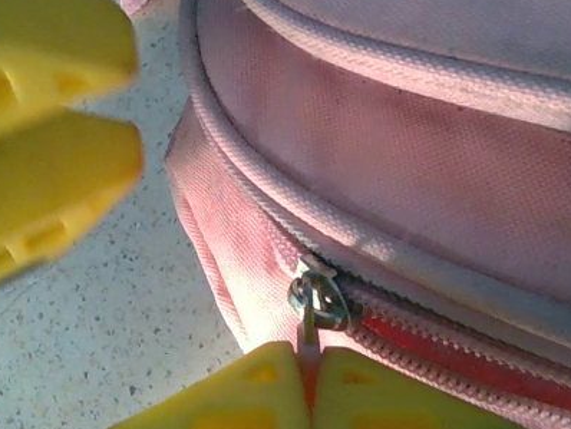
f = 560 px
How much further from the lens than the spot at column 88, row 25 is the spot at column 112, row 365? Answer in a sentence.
It's 17.7 cm deeper.
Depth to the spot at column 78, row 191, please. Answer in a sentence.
I'd estimate 13.0 cm.
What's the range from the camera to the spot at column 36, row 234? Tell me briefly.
Approximately 13.3 cm.
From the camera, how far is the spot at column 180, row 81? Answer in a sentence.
It's about 27.9 cm away.
